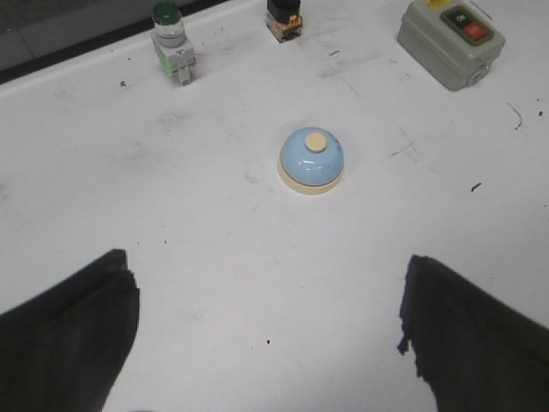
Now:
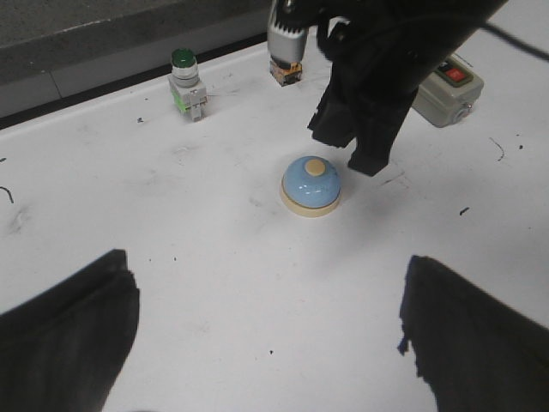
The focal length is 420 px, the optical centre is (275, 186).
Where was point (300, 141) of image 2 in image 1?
[300, 108]
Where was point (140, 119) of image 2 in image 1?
[122, 83]
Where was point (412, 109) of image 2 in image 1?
[423, 70]
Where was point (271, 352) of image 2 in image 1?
[268, 341]
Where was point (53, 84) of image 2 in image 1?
[24, 43]
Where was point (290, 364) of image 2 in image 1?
[288, 355]
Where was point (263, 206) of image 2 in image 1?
[260, 182]
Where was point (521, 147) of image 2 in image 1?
[540, 113]
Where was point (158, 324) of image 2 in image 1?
[148, 313]
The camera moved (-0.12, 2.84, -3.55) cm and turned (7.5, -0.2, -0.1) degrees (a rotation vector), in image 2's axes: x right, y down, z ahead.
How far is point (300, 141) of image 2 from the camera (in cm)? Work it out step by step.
In image 1: (300, 108)
Lens distortion: small
Without the rotation = (300, 108) rotated by (-7.5, 0.2, 0.1) degrees = (301, 164)
Shift in y = 164 - 141 = 23 px
Pixels from centre = 164 - 186 = -22 px
Depth = (focal length * move down - pixels from centre * move ahead) / shift = (420 * 2.84 - (-22) * (-3.55)) / 23 = (1192.8 - 78.1) / 23 = 1114.7 / 23 = 48.5 cm
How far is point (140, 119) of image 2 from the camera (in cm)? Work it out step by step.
In image 1: (122, 83)
Lens distortion: small
Without the rotation = (122, 83) rotated by (-7.5, 0.2, 0.1) degrees = (127, 140)
Shift in y = 140 - 119 = 21 px
Pixels from centre = 140 - 186 = -46 px
Depth = (focal length * move down - pixels from centre * move ahead) / shift = (420 * 2.84 - (-46) * (-3.55)) / 21 = (1192.8 - 163.3) / 21 = 1029.5 / 21 = 49.0 cm
